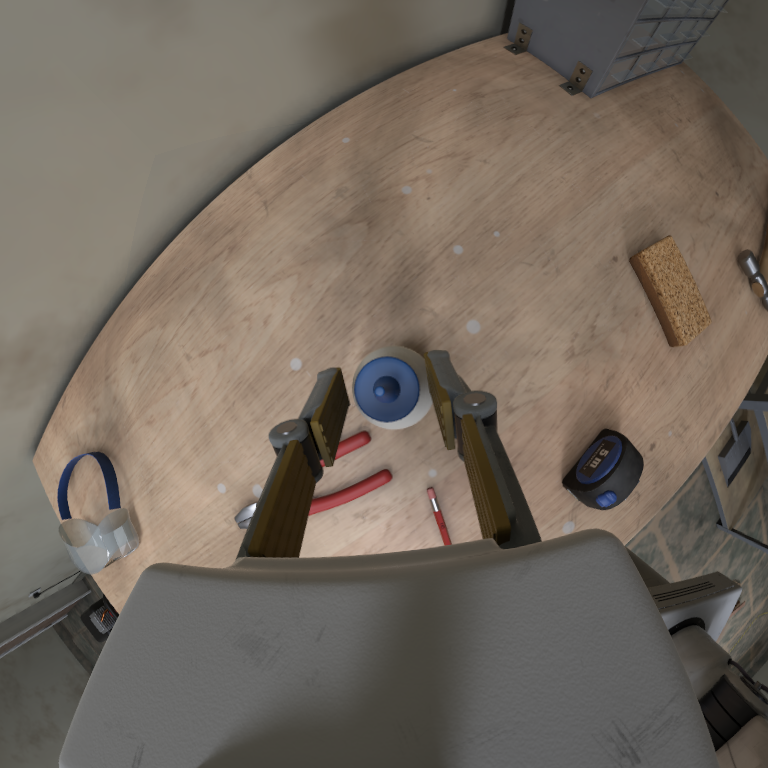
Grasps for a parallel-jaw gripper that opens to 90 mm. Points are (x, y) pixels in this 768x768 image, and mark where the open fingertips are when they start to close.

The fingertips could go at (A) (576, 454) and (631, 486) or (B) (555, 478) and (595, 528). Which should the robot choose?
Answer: A

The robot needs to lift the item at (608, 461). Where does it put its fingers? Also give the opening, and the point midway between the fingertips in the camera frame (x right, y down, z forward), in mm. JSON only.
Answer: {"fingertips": [[584, 509], [625, 429]], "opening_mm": 82, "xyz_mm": [201, 78, 254]}

